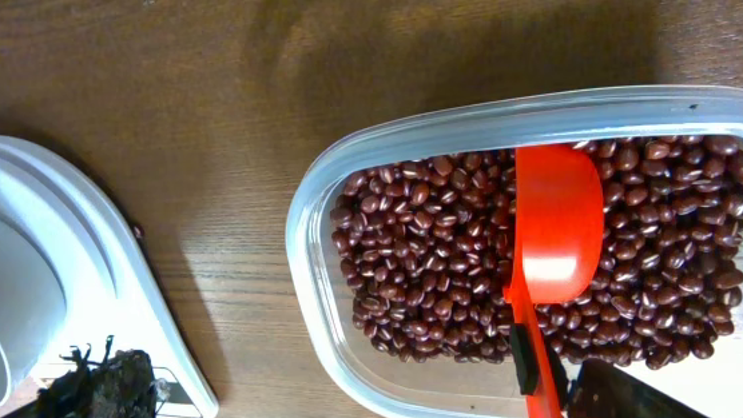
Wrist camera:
Would the orange-red scoop at 557,184 be in the half of this photo touching the neighbouring image if the neighbour went on the right?
=> yes
Which side edge of the image, right or left, would the orange-red scoop at 557,184 reach if pushed sideways along the longest route out?
=> left
If this photo were rotated 180 degrees, would the white scale at 12,180 end up right of centre?
=> yes
